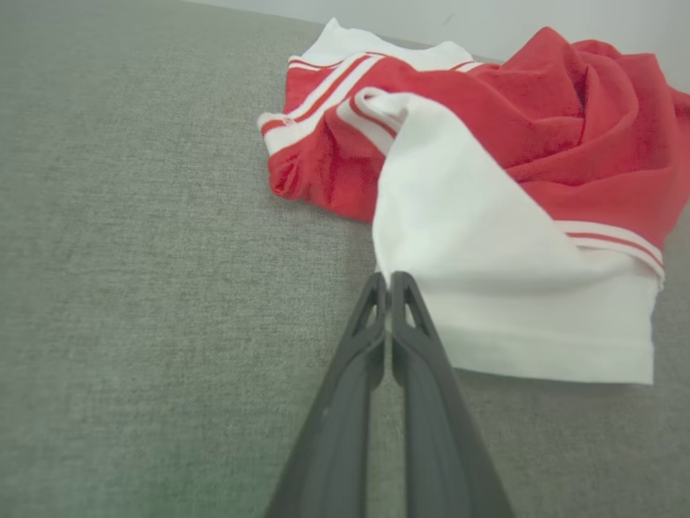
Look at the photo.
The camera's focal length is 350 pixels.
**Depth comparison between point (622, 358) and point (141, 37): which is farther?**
point (141, 37)

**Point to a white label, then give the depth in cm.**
I don't see a white label.

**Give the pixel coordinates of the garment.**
(569, 129)

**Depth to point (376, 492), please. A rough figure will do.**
10 cm

